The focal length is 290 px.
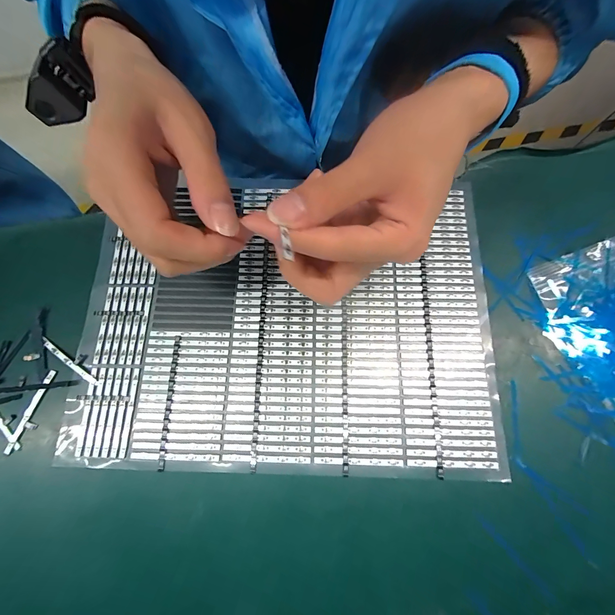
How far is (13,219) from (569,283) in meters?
0.680

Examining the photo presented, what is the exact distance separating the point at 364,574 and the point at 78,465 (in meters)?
0.205

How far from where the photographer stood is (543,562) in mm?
183

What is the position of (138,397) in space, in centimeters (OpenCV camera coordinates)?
(-12.2, 6.5, 21.2)

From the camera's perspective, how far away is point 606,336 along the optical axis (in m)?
0.217

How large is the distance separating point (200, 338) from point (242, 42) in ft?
0.719

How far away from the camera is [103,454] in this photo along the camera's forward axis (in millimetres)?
204

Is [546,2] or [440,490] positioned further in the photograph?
[546,2]

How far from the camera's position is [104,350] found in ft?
0.732

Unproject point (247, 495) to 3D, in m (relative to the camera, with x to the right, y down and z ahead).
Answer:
(-0.041, 0.127, 0.197)

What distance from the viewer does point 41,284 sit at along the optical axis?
9.54 inches

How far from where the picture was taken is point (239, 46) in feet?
0.705

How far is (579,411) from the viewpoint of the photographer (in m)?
0.206

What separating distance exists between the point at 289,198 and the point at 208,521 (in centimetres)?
20.8

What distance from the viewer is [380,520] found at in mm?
193

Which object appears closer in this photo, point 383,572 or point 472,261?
point 383,572

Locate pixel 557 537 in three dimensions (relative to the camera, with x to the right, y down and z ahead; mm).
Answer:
(159, 146, 186)

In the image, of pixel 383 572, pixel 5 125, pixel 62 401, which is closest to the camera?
pixel 383 572

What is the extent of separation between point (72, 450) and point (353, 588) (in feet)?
0.686

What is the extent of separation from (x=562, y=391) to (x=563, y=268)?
0.309 ft

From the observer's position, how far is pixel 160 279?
23.7 cm

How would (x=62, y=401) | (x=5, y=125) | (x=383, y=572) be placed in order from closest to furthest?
(x=383, y=572), (x=62, y=401), (x=5, y=125)

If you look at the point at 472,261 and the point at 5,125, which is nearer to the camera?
the point at 472,261
